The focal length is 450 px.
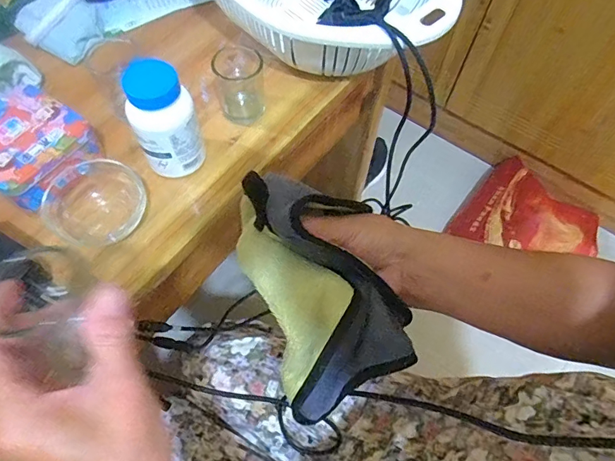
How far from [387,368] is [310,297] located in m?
0.074

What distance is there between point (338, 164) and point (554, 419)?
0.751 m

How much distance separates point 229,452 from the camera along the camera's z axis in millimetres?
525

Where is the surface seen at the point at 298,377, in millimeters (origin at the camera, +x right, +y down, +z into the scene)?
(-7, 101, 310)

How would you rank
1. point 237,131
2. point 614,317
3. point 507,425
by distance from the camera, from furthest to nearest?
point 237,131, point 614,317, point 507,425

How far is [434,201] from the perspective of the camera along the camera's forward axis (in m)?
1.439

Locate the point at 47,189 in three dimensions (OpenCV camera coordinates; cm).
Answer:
(-24.4, -3.8, 42.2)

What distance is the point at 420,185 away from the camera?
1433mm

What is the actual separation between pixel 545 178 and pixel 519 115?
21.3 centimetres

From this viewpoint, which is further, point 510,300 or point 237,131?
point 237,131

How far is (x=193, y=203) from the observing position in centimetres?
46.2

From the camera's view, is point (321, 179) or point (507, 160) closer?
point (321, 179)

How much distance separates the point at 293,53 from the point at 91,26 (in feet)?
0.859

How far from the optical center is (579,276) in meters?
0.373

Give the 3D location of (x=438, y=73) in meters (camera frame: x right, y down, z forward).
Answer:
(0.364, -0.435, 1.245)

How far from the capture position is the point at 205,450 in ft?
1.688

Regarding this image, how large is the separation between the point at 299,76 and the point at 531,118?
2.803ft

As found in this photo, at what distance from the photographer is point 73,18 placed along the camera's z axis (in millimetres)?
537

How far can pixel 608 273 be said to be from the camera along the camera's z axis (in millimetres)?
382

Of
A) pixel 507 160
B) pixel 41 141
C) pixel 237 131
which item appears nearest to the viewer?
pixel 41 141

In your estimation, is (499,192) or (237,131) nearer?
(237,131)

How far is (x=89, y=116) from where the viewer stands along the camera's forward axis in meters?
0.506

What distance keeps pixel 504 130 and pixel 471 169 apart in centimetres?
18.6
